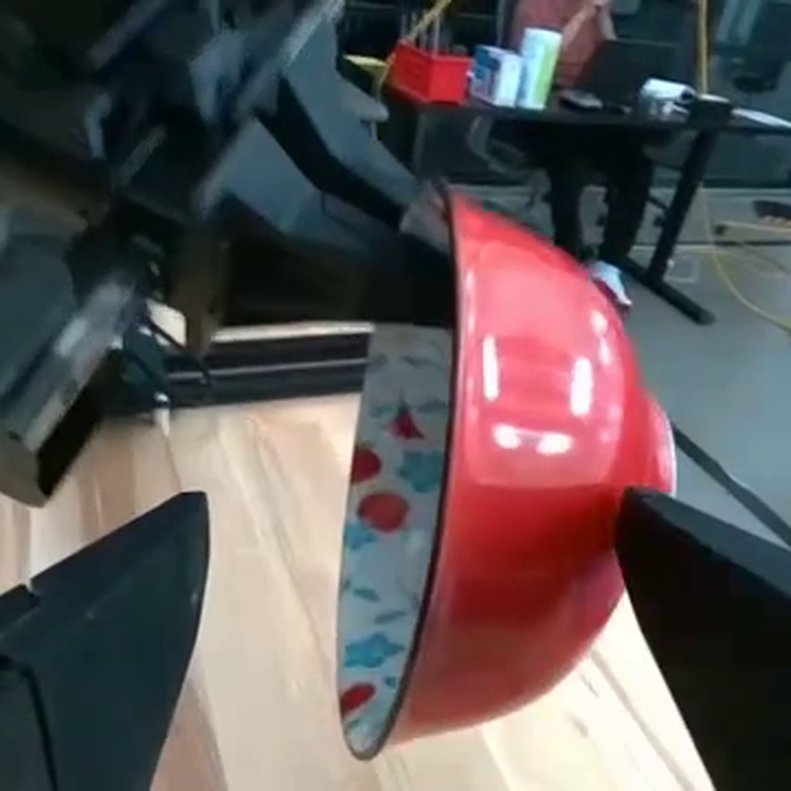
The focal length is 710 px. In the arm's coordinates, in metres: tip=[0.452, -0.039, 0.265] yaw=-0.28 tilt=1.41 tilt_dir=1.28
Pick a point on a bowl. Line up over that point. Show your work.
Bowl: pixel (521, 484)
Going straight down, the gripper lands at: (420, 518)
Error right in the picture ≈ 0.015 m
Error up in the picture ≈ 0.000 m
Picture right, in the arm's axes = (cos(yaw), sin(yaw)) = (cos(-0.28), sin(-0.28)) = (0.961, -0.276)
Picture up, in the arm's axes = (-sin(yaw), cos(yaw)) = (0.276, 0.961)
Move = error right × picture right + error up × picture up = 0.015 × (0.961, -0.276) + 0.000 × (0.276, 0.961) = (0.014, -0.004) m
Target = tip + move = (0.452, -0.039) + (0.014, -0.004) = (0.466, -0.043) m
Distance to move = √(0.014² + (-0.004)²) = 0.015 m
Lined up to begin with (within 0.02 m)? 0.015 < 0.02, so yes
